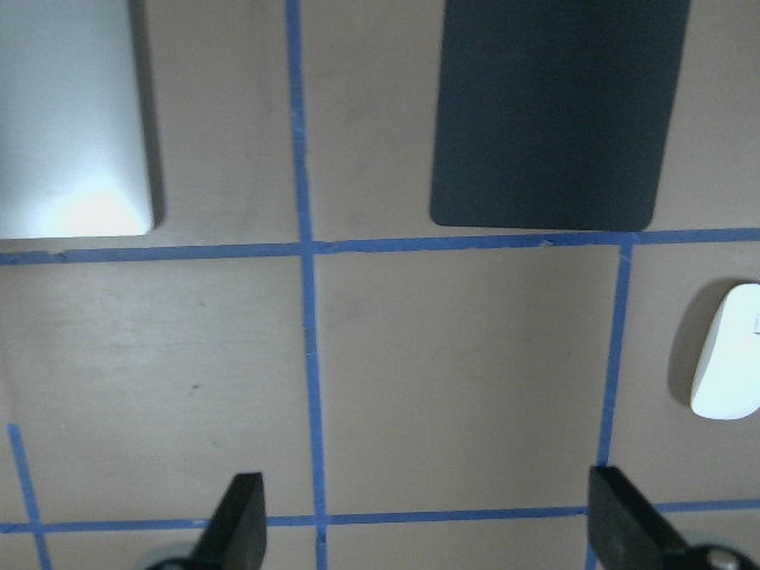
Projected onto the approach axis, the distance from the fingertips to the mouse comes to 26.7 cm.
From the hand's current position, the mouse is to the right.
